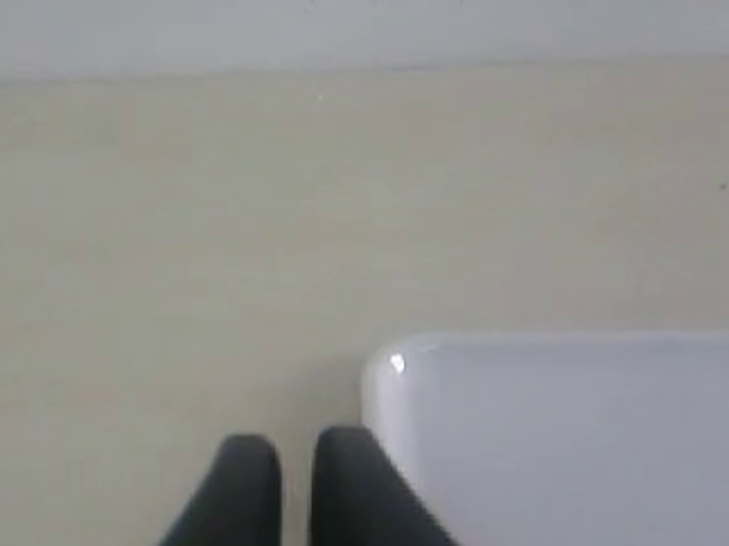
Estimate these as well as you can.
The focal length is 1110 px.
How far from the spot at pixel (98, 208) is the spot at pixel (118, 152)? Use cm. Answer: approx. 6.2 centimetres
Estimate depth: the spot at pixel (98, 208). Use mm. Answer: approx. 544 millimetres
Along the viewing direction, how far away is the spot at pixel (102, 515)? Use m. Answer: approx. 0.367 metres
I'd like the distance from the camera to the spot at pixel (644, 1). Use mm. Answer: approx. 681 millimetres
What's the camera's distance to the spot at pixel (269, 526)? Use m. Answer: approx. 0.097 metres
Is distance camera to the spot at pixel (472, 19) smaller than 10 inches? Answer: no
